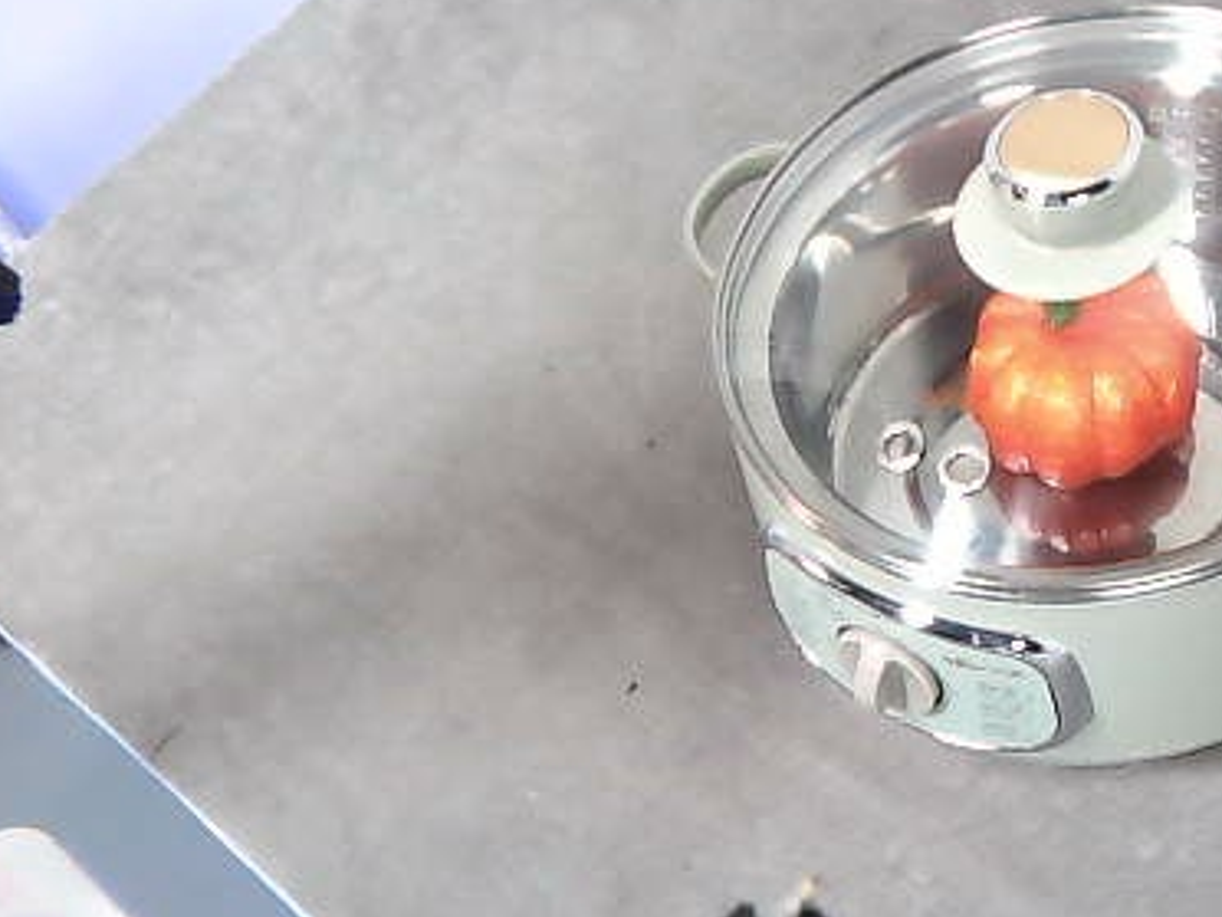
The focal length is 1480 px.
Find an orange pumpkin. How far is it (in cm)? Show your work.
Location: (1082, 382)
Edge pixels: (966, 400), (1197, 369)
Size in pixels = √((1197 − 966)² + (400 − 369)²) = 233 px
True size ≈ 7.9 cm
Distance = focal length × true size ÷ size in pixels = 1480 × 7.9 ÷ 233 = 50.2 cm
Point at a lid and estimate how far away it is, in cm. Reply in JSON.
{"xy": [1220, 363], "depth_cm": 56.1}
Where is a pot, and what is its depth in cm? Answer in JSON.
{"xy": [1148, 612], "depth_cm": 42.8}
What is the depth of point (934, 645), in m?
0.457
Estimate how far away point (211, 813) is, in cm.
61.3
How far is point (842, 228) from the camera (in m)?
0.541
